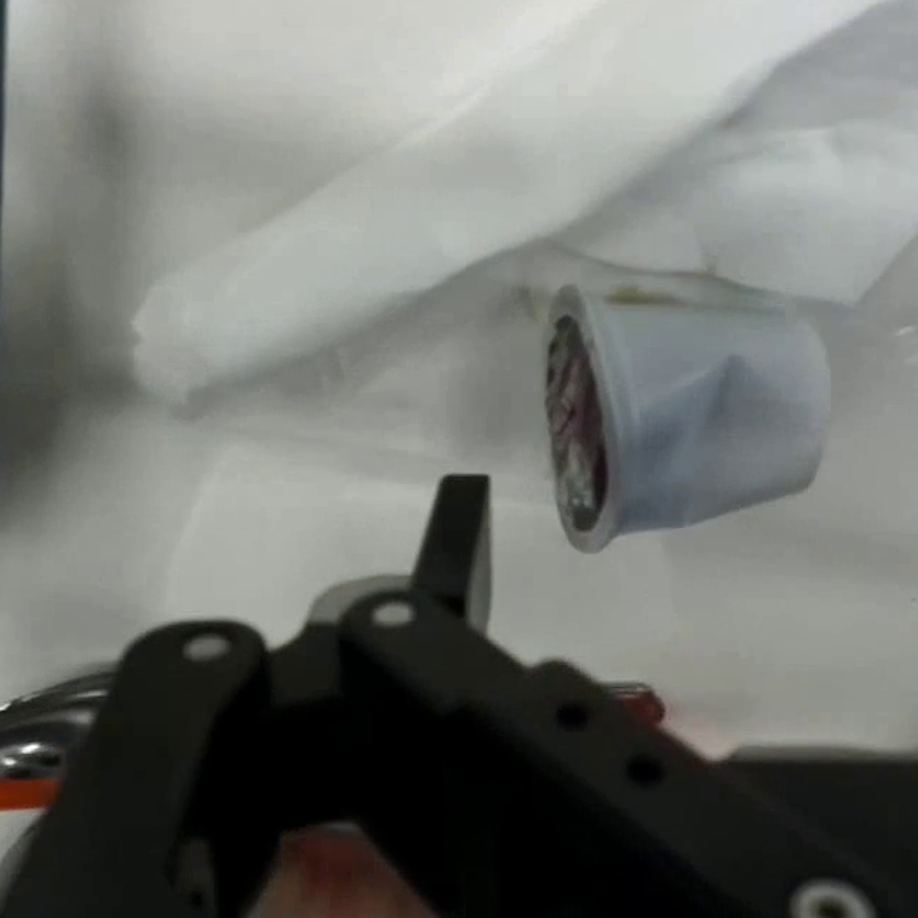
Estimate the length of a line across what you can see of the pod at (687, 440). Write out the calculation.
Real span ≈ 4.1 cm
Opposite edges: (687, 301), (687, 526)
Span in the image = 526 − 301 = 225 px
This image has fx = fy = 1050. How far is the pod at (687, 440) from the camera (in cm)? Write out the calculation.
Depth = focal length × real span / span in the image = 1050 × 4.1 / 225 = 19.1 cm
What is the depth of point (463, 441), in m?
0.232
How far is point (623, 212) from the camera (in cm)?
19.8
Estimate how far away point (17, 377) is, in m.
0.214
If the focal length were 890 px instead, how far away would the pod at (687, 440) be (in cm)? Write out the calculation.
Depth = focal length × real span / span in the image = 890 × 4.1 / 225 = 16.2 cm
